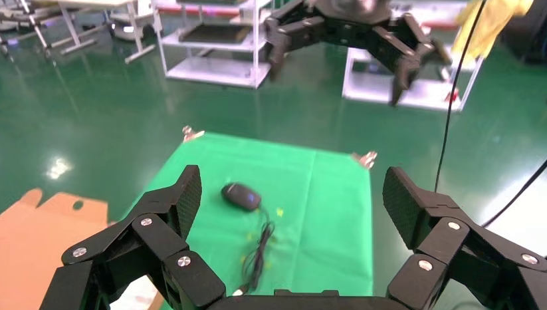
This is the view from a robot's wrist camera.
Which of the surface at (x=103, y=189) and the surface at (x=288, y=90) is at the front, depth-wise? surface at (x=103, y=189)
is the black oval mouse located at (x=241, y=196) nearer to camera compared to the surface at (x=349, y=124)
Yes or no? yes
Which is farther from the spot the photo was taken from, the surface at (x=306, y=238) or the surface at (x=464, y=136)? surface at (x=464, y=136)
distance camera the surface at (x=314, y=273)
In feet, please. Digits only. 1.8
